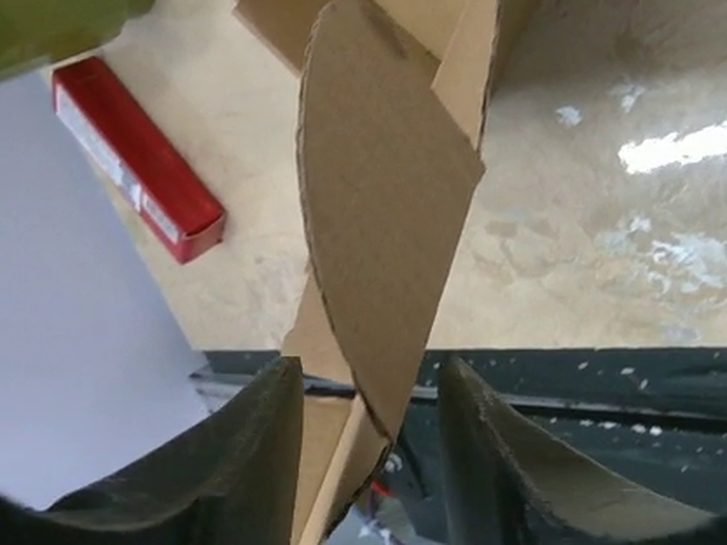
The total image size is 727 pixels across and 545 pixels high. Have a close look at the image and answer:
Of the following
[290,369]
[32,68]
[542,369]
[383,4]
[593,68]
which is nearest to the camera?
[290,369]

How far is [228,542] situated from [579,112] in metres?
0.24

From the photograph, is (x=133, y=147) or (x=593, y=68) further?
(x=133, y=147)

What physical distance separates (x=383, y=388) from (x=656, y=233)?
183 mm

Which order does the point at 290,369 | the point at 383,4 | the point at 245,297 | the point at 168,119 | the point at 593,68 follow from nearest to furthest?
the point at 290,369
the point at 593,68
the point at 383,4
the point at 168,119
the point at 245,297

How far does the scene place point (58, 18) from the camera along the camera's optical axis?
41.1 cm

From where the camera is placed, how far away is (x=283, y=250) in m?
0.50

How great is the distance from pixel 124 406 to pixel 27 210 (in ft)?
0.77

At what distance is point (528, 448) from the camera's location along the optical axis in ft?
0.30

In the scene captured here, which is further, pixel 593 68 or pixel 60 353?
pixel 60 353

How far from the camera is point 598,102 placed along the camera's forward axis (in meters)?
0.26

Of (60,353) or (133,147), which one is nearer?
(133,147)

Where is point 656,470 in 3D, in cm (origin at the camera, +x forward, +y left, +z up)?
(32.3, -14.0, -9.5)

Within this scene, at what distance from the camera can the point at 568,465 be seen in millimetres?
87

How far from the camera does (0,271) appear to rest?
0.71 meters

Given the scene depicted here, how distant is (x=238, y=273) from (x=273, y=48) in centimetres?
31.7

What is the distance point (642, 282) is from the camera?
11.25 inches

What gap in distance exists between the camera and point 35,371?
0.72m

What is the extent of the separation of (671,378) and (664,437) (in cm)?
3.2

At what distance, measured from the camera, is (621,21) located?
9.46 inches

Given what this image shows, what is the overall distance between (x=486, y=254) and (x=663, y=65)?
5.26 inches

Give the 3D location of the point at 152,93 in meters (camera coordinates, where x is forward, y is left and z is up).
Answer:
(0.541, 0.164, 0.140)

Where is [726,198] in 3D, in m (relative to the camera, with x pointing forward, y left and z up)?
(0.242, -0.129, 0.026)
